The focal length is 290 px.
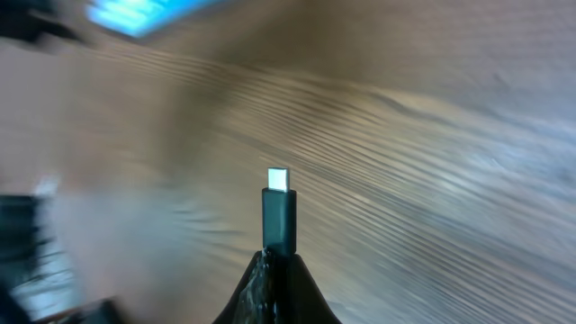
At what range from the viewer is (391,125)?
0.214 metres

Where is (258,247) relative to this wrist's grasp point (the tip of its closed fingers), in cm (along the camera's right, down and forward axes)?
(-2.5, 4.6, 17.9)

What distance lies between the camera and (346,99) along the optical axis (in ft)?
0.786

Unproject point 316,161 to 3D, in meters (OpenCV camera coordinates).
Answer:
(0.026, 0.001, 0.249)

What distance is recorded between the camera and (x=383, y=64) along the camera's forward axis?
22.5 cm

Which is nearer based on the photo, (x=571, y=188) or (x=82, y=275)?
(x=571, y=188)

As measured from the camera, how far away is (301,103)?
0.268 metres

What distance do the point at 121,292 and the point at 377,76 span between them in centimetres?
43.8

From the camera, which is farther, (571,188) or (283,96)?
(283,96)

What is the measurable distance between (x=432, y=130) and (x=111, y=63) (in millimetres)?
591

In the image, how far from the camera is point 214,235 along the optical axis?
312 mm

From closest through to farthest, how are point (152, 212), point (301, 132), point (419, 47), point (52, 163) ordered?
point (419, 47), point (301, 132), point (152, 212), point (52, 163)

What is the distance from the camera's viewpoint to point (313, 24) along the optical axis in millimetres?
272

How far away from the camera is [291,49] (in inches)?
11.18

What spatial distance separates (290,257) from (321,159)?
16.4 centimetres

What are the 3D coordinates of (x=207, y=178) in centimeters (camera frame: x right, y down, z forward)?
(-8.9, 2.0, 33.3)

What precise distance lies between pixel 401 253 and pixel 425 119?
9.3 centimetres

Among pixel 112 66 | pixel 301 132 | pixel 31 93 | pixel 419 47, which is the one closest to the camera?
pixel 419 47

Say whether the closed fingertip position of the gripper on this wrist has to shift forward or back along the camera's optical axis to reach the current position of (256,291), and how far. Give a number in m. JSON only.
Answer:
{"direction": "back", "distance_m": 0.028}

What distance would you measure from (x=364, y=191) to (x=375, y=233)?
32 millimetres

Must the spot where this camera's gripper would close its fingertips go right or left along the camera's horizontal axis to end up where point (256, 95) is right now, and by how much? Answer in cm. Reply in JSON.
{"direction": "left", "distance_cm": 3.0}

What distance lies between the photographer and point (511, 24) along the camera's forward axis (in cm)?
17.8

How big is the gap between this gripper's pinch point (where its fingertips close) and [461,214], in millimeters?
138

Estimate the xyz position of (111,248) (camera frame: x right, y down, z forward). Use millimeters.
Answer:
(-273, 138, 453)

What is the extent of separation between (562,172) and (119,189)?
52.0cm

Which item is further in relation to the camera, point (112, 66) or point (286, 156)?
point (112, 66)

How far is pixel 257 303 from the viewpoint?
62mm
